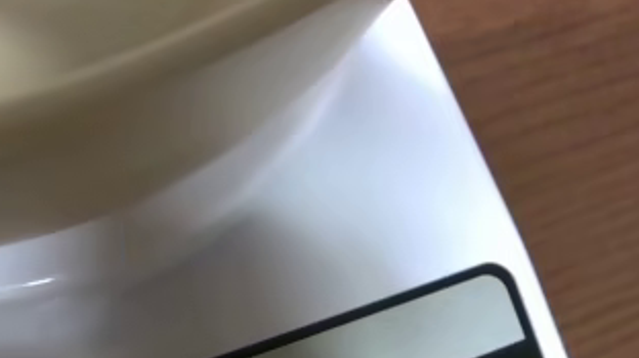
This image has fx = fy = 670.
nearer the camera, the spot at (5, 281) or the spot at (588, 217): spot at (5, 281)
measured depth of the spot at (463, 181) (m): 0.128
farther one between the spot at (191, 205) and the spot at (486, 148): spot at (486, 148)
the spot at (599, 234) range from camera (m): 0.152
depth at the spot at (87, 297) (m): 0.107
